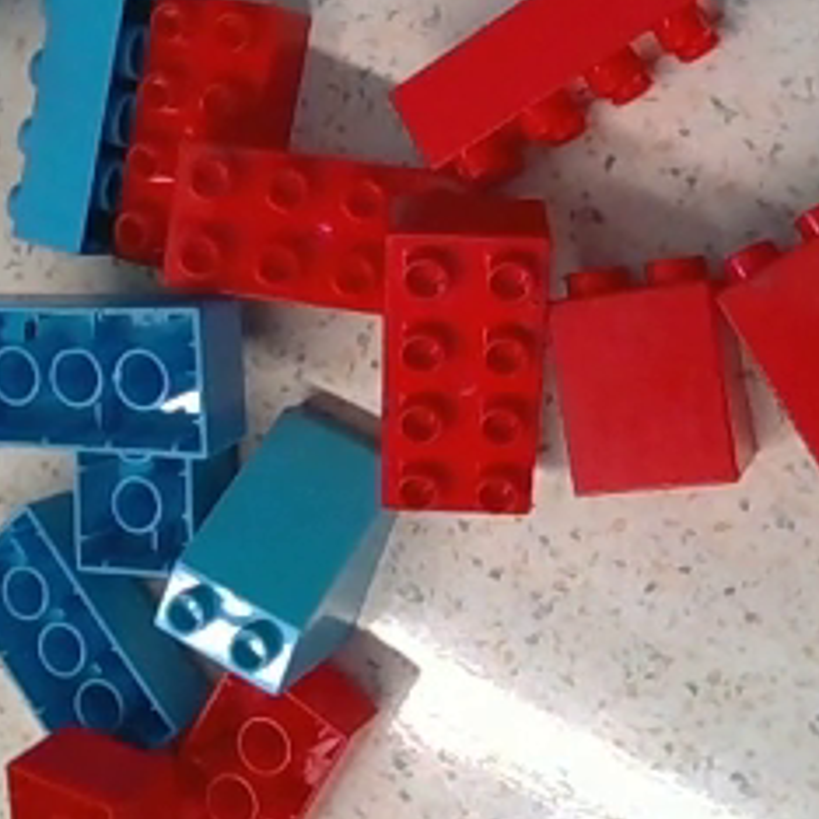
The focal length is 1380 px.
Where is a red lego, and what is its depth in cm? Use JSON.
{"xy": [467, 257], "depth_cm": 26.2}
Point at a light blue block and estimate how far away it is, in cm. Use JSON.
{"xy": [264, 596], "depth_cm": 28.5}
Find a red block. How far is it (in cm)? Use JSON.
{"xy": [512, 89], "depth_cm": 27.1}
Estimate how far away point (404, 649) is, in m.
0.31
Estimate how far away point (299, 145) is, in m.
0.32
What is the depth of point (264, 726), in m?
0.30
